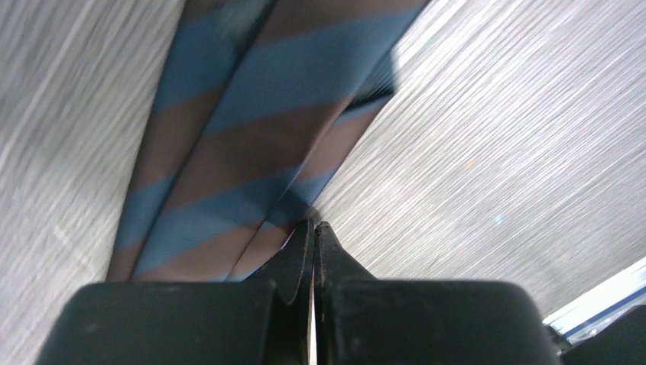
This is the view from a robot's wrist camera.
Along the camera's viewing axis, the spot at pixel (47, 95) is 9.2 cm out.
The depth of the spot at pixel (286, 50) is 9.9 cm.
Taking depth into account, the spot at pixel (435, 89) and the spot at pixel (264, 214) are 8.3 cm apart.
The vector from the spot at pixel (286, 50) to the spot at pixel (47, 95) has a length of 6.9 cm.
